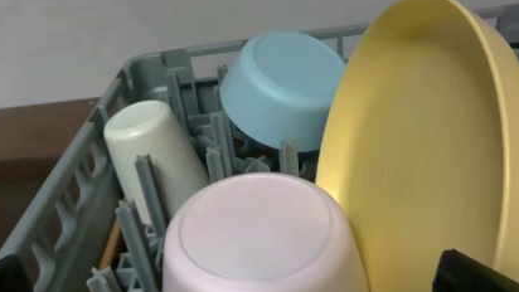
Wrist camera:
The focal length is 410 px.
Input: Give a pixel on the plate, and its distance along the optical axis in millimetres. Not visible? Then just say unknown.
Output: column 444, row 155, 185mm
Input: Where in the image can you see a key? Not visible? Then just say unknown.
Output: unknown
